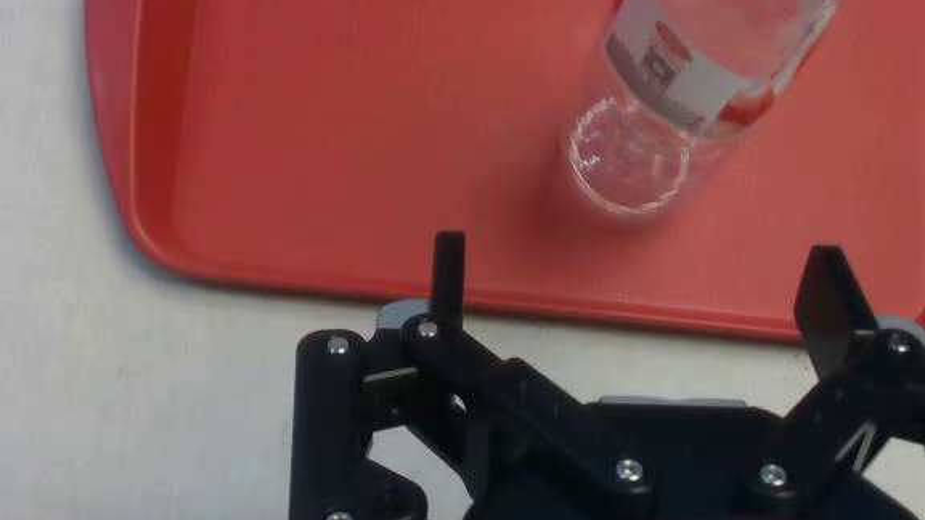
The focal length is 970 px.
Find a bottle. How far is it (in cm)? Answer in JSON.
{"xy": [686, 68], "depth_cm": 27.0}
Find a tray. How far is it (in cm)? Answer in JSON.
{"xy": [294, 143], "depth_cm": 39.6}
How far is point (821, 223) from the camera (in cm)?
41.9
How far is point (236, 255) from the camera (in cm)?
38.7
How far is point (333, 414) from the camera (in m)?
0.158
